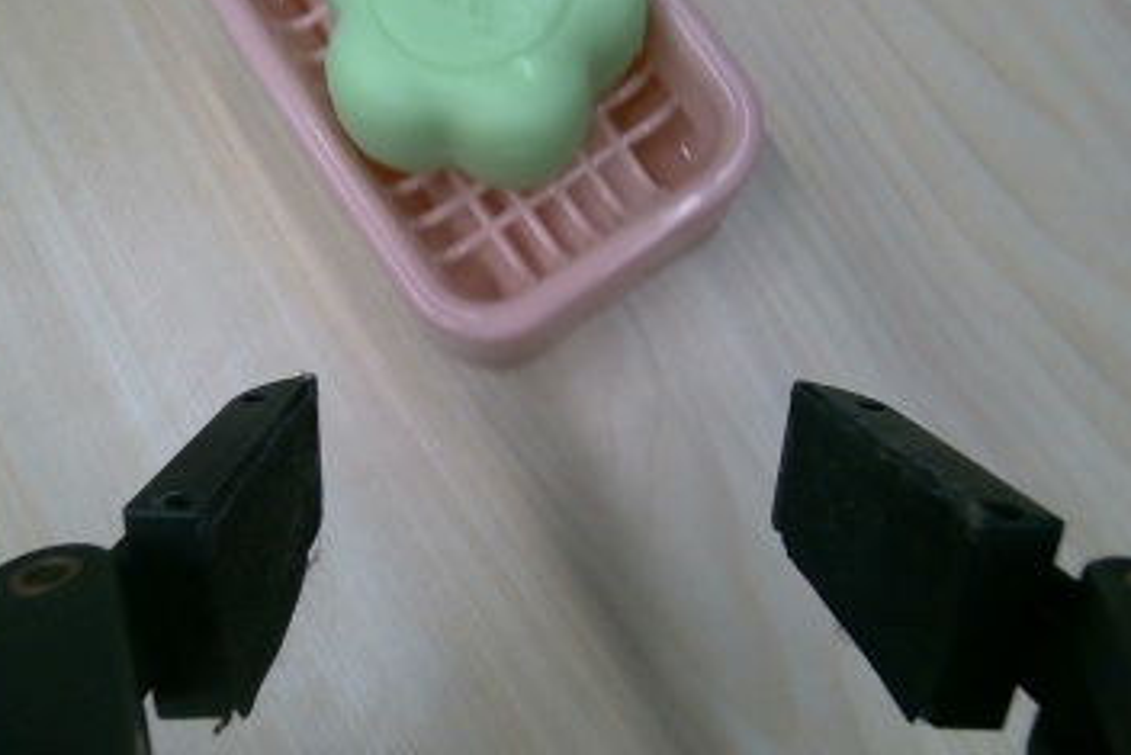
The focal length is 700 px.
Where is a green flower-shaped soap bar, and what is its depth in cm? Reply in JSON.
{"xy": [470, 65], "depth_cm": 12.5}
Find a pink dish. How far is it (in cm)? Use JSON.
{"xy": [509, 261], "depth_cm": 15.8}
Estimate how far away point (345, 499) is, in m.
0.172
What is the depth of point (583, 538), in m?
0.167
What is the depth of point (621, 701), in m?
0.163
